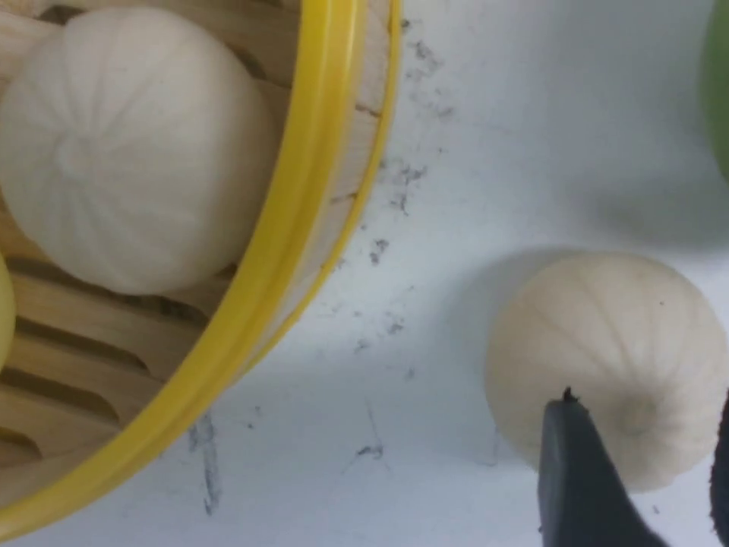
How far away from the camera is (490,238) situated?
167 millimetres

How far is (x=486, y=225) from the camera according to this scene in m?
0.17

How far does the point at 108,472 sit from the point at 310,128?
7.0 cm

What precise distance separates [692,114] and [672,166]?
0.040ft

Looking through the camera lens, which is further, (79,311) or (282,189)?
(79,311)

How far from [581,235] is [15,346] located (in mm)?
135

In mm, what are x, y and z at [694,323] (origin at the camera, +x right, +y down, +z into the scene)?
(65, 10, 136)

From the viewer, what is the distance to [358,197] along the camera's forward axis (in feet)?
0.52

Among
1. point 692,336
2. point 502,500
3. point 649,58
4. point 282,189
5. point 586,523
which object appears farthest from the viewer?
point 502,500

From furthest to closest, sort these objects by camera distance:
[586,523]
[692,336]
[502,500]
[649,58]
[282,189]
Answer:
[502,500] → [649,58] → [692,336] → [282,189] → [586,523]

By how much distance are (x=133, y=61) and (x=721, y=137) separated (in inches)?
3.94

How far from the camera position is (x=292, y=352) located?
0.18 meters

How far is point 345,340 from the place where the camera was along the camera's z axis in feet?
0.58

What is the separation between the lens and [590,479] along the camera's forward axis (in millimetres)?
88

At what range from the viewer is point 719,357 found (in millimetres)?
136

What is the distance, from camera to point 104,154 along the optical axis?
11.2 cm

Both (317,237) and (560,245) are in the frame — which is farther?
(560,245)

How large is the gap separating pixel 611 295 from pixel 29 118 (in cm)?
11.1

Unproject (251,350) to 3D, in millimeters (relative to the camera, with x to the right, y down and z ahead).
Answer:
(-19, 13, 119)

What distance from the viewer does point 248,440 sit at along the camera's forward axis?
18.5cm

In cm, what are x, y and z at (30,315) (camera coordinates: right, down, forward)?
(-7.6, 1.0, 16.0)

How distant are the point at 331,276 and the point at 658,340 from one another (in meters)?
0.08

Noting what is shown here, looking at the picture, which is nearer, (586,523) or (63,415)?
(586,523)
